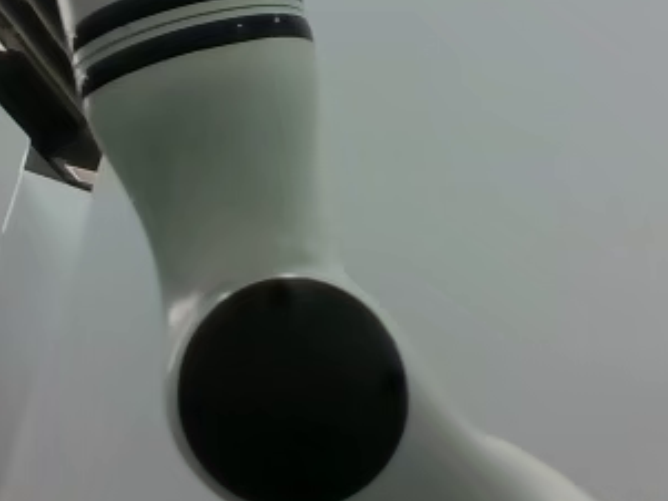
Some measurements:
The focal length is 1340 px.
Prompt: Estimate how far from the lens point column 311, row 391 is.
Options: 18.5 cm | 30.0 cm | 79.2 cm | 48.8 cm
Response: 30.0 cm

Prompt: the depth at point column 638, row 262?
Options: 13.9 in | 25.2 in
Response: 25.2 in

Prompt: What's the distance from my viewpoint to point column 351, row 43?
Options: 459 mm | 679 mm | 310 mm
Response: 679 mm

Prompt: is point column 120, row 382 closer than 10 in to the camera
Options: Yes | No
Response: No

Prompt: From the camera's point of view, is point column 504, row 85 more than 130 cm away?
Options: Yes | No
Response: No

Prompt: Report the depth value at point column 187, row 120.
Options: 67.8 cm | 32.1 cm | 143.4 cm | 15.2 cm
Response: 32.1 cm

